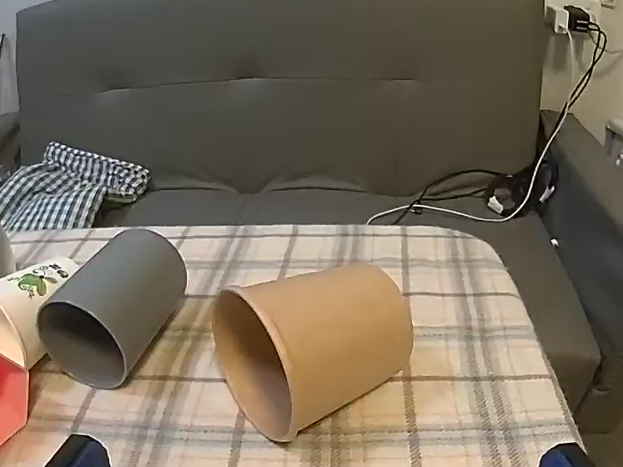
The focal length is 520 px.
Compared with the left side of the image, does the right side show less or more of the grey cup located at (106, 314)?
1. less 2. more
1
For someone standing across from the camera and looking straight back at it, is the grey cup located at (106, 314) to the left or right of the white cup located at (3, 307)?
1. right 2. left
2
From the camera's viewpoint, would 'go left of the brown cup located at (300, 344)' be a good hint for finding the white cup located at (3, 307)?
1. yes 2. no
1
